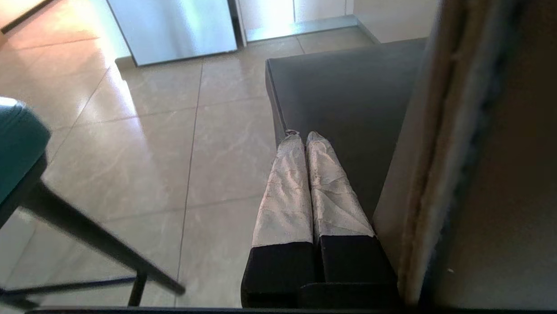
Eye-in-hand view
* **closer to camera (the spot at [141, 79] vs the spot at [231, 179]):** the spot at [231, 179]
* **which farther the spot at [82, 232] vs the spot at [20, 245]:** the spot at [20, 245]
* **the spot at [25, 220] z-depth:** 968 mm
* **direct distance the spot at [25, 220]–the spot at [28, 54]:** 1878 mm
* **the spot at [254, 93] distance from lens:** 1481 mm
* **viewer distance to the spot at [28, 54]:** 2188 mm
